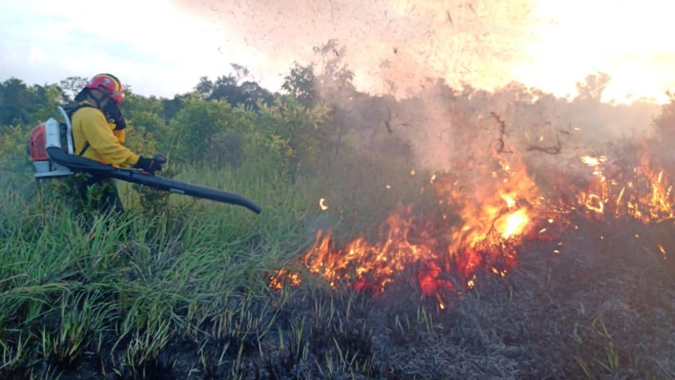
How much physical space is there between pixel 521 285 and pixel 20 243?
444 cm

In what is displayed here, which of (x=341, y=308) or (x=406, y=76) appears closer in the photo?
(x=341, y=308)

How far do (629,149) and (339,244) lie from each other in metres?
5.99

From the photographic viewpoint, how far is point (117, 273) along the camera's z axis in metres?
4.52

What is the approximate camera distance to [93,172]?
5262 millimetres

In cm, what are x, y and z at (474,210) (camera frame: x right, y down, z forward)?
(157, 23, 652)

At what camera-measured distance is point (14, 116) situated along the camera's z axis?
12.6m

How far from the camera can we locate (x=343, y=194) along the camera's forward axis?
281 inches

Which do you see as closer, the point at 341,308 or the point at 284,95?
the point at 341,308

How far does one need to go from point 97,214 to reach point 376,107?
4837 millimetres

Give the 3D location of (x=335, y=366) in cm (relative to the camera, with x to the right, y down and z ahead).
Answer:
(-1, 127, 409)

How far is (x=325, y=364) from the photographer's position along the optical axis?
4.10 m

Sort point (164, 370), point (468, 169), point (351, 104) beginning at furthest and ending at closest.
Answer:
point (351, 104) > point (468, 169) > point (164, 370)

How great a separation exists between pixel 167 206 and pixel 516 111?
18.2 feet

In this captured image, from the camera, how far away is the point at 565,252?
5.66m

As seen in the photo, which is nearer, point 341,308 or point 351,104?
point 341,308

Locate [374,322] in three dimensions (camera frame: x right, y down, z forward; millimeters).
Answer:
(312, 1105, 4734)

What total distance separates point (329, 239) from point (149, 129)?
5.53 m

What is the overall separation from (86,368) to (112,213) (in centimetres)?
186

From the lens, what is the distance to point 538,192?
703 centimetres

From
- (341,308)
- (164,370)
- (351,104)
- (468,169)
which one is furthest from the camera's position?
(351,104)

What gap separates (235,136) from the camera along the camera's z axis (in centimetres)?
910

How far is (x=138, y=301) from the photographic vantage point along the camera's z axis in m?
4.31
